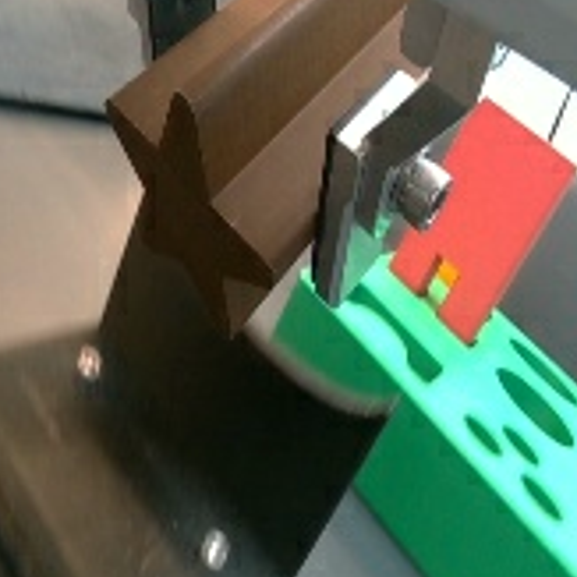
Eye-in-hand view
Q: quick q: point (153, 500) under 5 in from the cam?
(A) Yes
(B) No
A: (B)
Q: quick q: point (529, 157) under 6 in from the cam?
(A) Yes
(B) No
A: (B)
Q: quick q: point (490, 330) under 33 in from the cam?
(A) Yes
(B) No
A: (A)
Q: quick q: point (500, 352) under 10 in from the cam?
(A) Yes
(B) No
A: (B)
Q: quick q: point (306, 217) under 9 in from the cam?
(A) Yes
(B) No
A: (A)
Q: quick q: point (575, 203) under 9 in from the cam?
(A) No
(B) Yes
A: (A)
